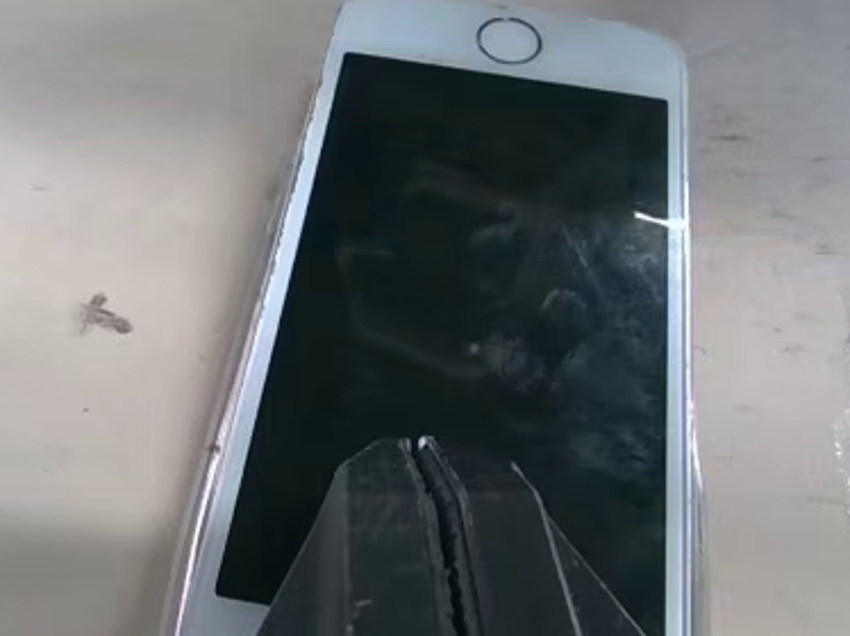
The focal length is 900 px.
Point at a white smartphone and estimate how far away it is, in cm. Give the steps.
Location: (478, 278)
Edge pixels: (239, 374), (687, 374)
Apparent size = 687 - 239 = 448 px
Actual size ≈ 5.7 cm
Depth = focal length · actual size / apparent size = 900 · 5.7 / 448 = 11.5 cm
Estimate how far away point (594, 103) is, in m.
0.134
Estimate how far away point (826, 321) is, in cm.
12.8
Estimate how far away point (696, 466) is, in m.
0.114
